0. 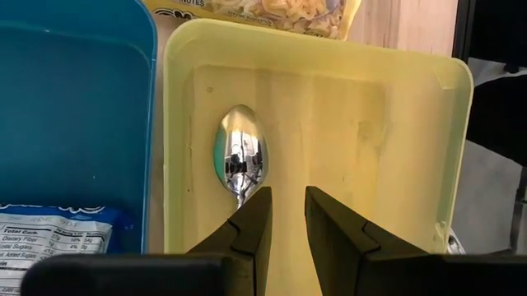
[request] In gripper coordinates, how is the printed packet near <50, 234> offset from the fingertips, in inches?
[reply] 5.1 inches left; 1.5 inches down; 0.9 inches forward.
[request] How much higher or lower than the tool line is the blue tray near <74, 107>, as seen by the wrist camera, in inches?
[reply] 1.0 inches up.
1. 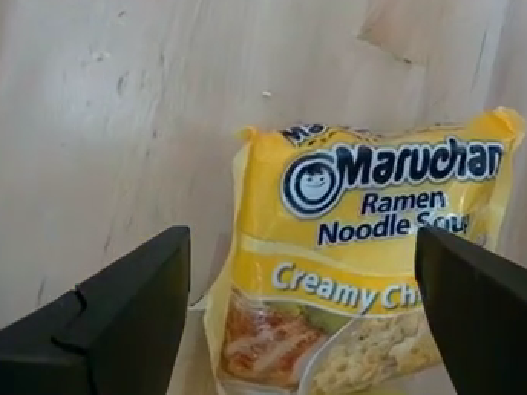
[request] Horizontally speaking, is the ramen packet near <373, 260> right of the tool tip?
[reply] Yes.
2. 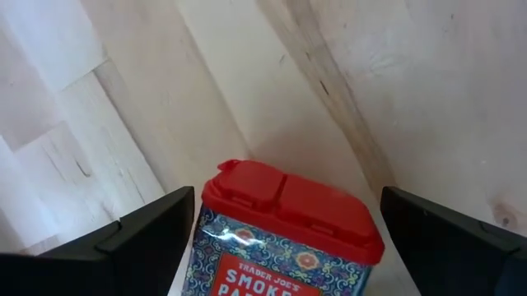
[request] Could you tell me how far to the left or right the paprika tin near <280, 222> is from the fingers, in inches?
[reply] 0.2 inches left.
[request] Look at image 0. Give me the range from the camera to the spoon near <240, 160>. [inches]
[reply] 7.0 inches.
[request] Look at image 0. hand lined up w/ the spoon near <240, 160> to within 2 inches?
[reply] Yes.
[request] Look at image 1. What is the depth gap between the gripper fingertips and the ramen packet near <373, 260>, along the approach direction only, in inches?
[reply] 2.3 inches.
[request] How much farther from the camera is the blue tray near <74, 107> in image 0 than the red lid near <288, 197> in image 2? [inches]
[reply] 2.7 inches.
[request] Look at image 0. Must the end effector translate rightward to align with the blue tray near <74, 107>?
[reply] No.
